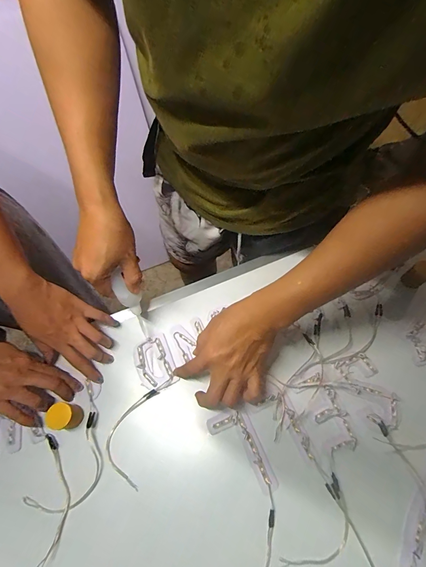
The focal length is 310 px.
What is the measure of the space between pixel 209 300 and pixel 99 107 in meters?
0.309

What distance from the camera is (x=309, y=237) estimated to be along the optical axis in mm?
502

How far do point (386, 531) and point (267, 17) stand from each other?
0.546 meters

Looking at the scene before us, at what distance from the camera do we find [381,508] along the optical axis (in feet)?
1.281

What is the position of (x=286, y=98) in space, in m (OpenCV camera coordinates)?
(0.057, -0.144, 0.239)

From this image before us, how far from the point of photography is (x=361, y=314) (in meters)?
0.497

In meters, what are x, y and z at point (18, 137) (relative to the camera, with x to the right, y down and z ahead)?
(-0.590, -0.446, 0.935)

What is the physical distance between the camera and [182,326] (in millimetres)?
499

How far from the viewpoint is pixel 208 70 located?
0.812ft

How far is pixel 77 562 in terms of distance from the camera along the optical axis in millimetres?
369

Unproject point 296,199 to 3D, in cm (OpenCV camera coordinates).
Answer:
(11.8, -11.9, 43.6)

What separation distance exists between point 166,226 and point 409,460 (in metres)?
0.569

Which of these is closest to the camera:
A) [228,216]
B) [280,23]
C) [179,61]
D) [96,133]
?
[280,23]

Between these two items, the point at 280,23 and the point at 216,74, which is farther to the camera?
the point at 216,74

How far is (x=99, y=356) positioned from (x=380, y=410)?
40.9 centimetres

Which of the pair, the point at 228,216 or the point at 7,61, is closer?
the point at 228,216

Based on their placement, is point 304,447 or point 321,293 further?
point 304,447

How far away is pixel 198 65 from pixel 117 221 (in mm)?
193

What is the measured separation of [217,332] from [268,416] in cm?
14.7

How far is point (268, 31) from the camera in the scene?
0.208 metres

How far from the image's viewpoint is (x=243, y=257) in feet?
1.983

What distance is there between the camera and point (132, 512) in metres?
0.403

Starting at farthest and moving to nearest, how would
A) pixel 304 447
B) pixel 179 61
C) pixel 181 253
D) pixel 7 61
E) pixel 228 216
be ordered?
1. pixel 7 61
2. pixel 181 253
3. pixel 228 216
4. pixel 304 447
5. pixel 179 61
